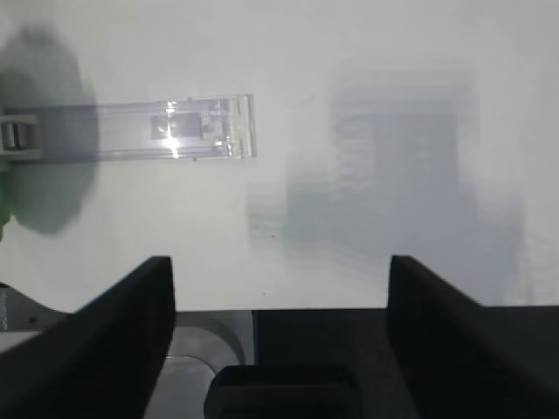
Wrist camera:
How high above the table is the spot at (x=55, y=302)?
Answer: About 0.0 centimeters
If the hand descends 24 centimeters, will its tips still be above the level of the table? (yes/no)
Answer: No
